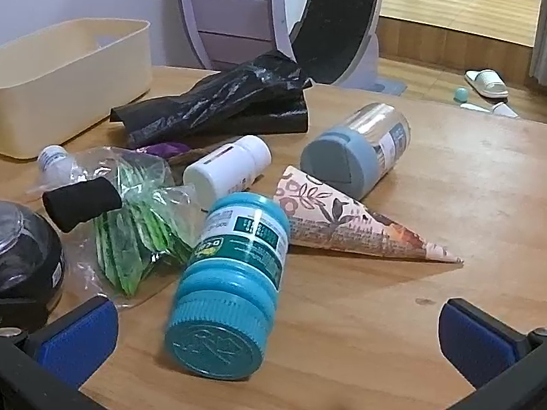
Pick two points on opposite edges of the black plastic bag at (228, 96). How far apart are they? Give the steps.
Physical size ≈ 14.8 cm
Edges: (115, 107), (303, 89)
Size in the image = √((303 - 115)² + (107 - 89)²) = 189 px
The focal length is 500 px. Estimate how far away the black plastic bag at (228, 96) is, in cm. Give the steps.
Distance from the camera = focal length × physical size / size in the image = 500 × 14.8 / 189 = 39.2 cm
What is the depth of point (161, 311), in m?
0.25
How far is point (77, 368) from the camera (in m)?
0.10
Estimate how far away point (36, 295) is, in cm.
21.9
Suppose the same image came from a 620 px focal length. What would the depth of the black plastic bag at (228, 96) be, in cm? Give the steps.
Distance from the camera = focal length × physical size / size in the image = 620 × 14.8 / 189 = 48.6 cm
